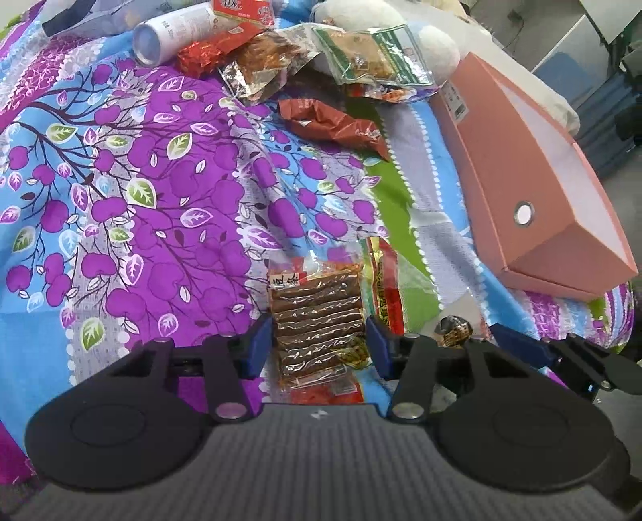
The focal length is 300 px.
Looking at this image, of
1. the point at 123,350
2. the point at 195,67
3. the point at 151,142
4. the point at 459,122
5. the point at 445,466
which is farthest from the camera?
the point at 459,122

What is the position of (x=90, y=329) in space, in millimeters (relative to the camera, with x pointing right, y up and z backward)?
(-130, -44, -129)

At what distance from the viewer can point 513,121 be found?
0.822 feet

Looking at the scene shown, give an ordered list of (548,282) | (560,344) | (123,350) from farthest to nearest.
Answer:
(548,282), (560,344), (123,350)

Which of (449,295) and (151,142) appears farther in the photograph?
(449,295)

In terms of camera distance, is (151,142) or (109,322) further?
(151,142)

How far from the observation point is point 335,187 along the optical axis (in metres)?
0.25

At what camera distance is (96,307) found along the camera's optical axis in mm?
135

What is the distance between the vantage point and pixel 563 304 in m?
0.31

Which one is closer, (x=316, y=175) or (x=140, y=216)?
(x=140, y=216)

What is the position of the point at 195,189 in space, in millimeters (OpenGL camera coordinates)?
(-86, 42, -190)

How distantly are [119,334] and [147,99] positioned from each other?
0.625ft

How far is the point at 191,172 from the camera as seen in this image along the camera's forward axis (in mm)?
192

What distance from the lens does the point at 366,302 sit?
0.538ft

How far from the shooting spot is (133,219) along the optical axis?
17.4cm

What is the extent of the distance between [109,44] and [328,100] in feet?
0.88

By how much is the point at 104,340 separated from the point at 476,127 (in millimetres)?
410

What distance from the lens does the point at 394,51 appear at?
0.32 meters

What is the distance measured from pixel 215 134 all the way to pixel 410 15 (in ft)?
2.04

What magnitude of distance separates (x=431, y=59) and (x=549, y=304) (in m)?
0.37

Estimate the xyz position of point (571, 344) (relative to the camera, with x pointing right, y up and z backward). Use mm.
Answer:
(177, -65, -149)

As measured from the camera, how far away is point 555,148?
439 millimetres

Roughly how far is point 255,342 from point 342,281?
2.64 inches
